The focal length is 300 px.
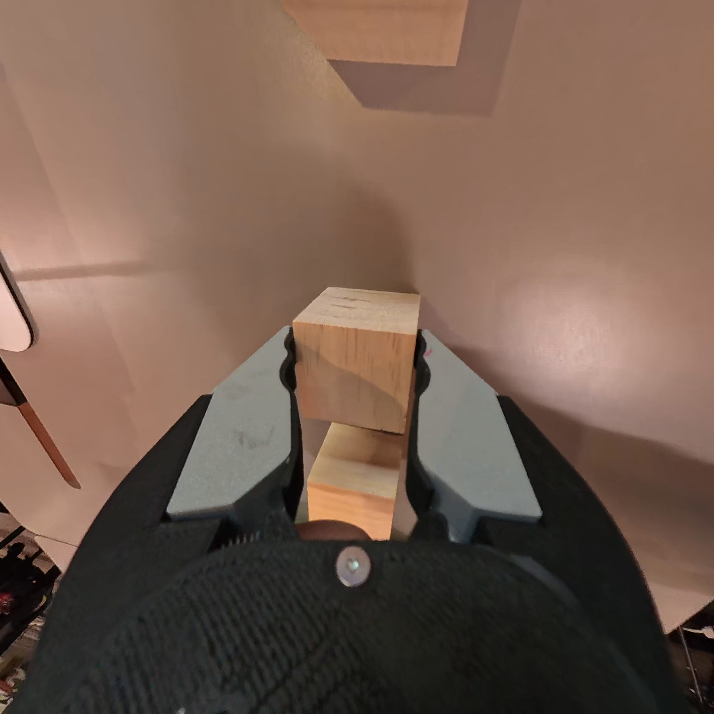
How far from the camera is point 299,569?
1.94 inches

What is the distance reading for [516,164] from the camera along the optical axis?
122mm

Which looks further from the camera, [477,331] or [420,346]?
[477,331]

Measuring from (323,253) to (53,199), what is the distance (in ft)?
0.540

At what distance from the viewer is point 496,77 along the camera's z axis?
0.111 meters

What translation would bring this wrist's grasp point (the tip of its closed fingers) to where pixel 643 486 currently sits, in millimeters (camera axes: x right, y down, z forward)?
(175, 93, 30)

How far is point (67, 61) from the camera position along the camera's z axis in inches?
5.47

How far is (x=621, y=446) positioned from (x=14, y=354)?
45.2cm

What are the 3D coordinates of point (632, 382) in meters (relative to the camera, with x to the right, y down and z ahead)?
(0.142, 0.013, 0.154)

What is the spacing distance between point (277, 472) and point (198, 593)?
0.084ft

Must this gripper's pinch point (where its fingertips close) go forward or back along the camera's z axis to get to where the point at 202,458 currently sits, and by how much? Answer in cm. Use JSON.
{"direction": "back", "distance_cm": 8.0}

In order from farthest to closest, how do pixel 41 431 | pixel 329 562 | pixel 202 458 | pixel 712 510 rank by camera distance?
1. pixel 41 431
2. pixel 712 510
3. pixel 202 458
4. pixel 329 562

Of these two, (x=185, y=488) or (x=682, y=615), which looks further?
(x=682, y=615)

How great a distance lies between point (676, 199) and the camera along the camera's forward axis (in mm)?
117

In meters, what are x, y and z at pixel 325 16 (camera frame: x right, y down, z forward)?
(-0.009, -0.095, 0.083)

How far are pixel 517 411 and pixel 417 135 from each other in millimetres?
116

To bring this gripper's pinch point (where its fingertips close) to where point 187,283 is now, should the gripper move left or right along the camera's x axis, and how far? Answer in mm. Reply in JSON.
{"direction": "left", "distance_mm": 103}

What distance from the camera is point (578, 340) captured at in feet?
0.493

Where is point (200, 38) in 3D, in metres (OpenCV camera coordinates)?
(-0.065, -0.132, 0.124)

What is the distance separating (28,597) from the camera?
5.811 ft

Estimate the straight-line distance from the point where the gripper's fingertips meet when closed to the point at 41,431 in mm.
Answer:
364

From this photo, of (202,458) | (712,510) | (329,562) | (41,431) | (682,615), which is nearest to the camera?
(329,562)

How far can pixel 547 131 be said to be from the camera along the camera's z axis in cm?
11.6

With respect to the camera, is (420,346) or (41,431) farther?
(41,431)

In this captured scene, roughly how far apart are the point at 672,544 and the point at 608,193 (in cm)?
23.3

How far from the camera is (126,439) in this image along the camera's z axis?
277 millimetres

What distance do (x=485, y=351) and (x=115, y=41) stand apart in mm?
224
